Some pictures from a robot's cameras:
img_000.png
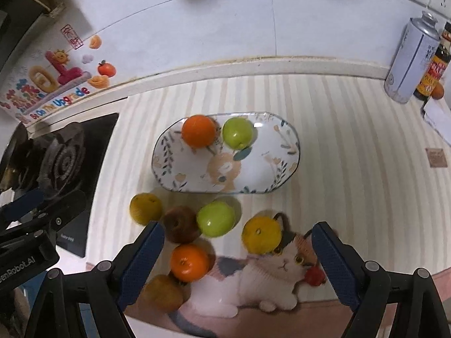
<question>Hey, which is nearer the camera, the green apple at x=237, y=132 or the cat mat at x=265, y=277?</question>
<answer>cat mat</answer>
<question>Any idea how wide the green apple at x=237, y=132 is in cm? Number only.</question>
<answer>6.1</answer>
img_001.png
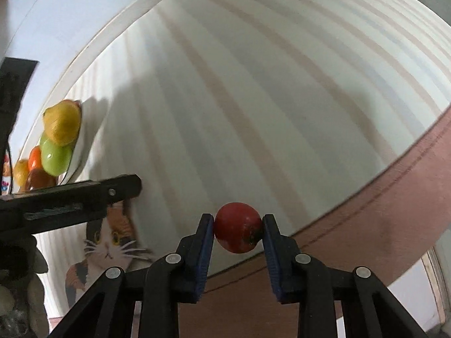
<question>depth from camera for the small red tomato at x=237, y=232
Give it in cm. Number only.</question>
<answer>10.0</answer>
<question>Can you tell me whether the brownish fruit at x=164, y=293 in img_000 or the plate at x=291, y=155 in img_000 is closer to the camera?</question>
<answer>brownish fruit</answer>
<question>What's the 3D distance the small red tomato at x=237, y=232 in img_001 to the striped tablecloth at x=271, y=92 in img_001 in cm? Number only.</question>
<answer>11.2</answer>
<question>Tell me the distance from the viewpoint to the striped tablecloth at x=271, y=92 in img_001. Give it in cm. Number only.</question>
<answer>15.5</answer>
